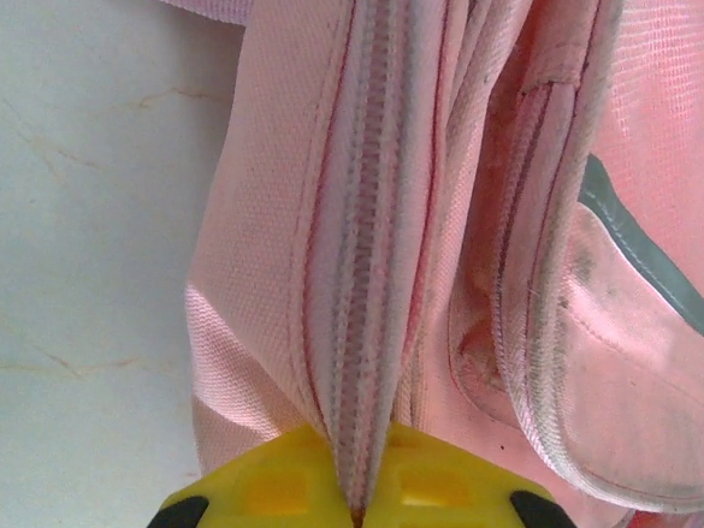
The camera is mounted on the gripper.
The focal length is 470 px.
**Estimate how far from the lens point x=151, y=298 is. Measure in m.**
0.122 m.

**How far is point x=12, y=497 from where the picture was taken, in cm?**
10.7 cm.

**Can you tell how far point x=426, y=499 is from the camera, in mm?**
71 mm.

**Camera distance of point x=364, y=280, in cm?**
6.8 cm.

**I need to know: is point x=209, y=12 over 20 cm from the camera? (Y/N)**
N.

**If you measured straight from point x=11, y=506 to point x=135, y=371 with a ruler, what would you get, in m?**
0.039 m.

